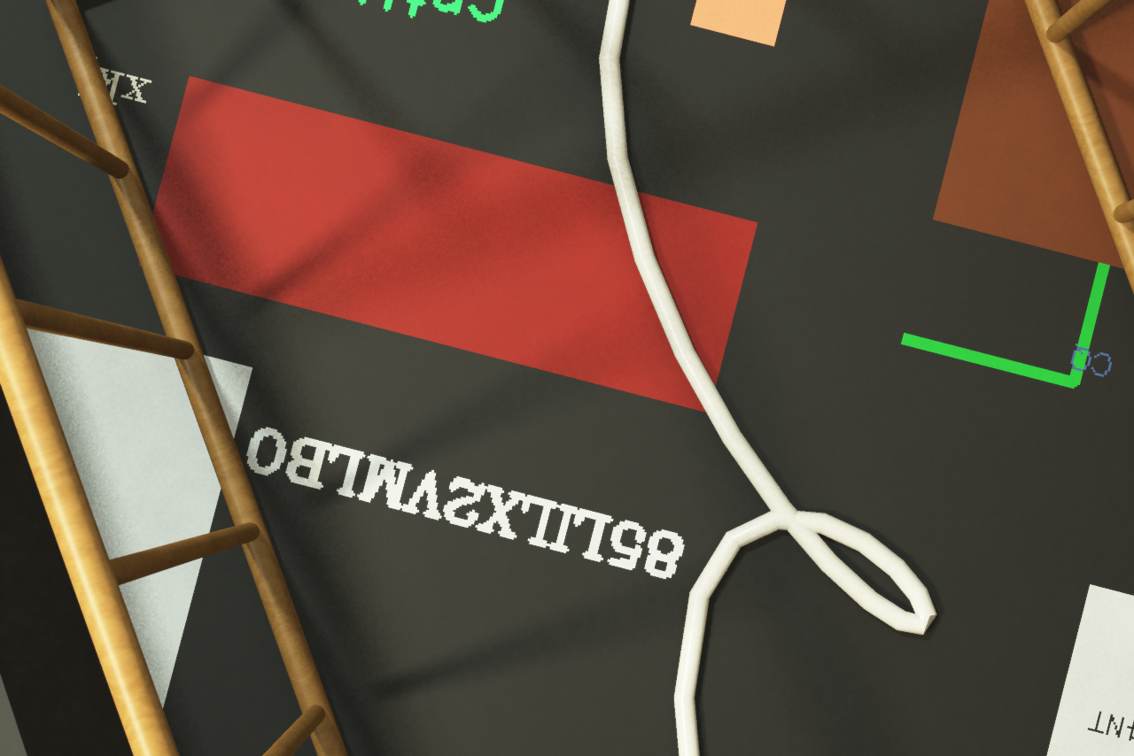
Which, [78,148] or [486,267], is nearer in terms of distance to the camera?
[78,148]

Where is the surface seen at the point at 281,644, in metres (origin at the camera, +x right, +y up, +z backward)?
(-0.072, -0.068, -0.558)

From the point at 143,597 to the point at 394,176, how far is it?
126mm

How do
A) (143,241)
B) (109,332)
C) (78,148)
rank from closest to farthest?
(109,332)
(78,148)
(143,241)

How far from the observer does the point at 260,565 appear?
0.557 metres

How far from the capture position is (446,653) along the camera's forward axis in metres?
0.565

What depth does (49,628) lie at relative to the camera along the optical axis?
493 mm

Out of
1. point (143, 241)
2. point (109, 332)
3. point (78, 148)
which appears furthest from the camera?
point (143, 241)

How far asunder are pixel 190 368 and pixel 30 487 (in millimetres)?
58

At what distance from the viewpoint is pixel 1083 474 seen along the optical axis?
22.30 inches

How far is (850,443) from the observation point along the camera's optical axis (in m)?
0.567

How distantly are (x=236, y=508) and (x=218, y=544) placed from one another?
66 millimetres

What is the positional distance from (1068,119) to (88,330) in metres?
0.264

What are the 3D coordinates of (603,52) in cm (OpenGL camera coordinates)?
(0.9, 8.4, -56.5)

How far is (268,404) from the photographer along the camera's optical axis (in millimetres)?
567

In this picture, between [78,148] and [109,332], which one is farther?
[78,148]

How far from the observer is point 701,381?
1.843ft

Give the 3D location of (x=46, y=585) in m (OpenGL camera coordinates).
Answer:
(-0.119, -0.048, -0.503)

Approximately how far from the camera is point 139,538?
1.857 feet

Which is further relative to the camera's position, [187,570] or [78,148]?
[187,570]

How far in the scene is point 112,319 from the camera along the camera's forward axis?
56.8 cm

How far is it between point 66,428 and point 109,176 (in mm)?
66

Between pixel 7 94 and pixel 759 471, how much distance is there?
217mm
